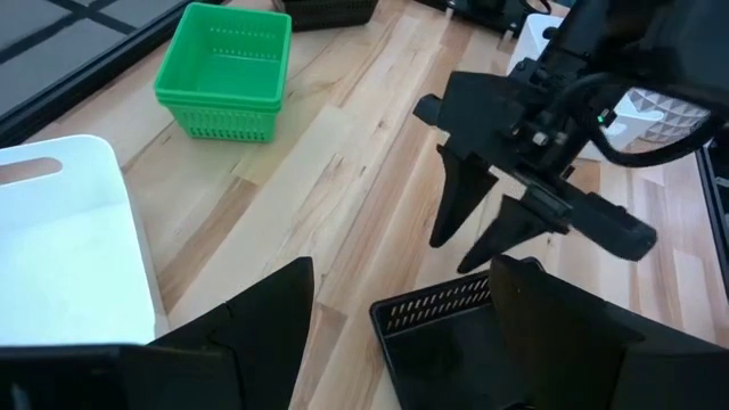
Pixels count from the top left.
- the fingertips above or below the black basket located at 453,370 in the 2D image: above
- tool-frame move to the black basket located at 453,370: right by 61 mm, down by 176 mm, forward by 146 mm
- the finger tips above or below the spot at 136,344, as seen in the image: above
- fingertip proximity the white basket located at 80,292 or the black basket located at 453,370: black basket
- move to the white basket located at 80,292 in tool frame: left by 240 mm, down by 106 mm, forward by 154 mm
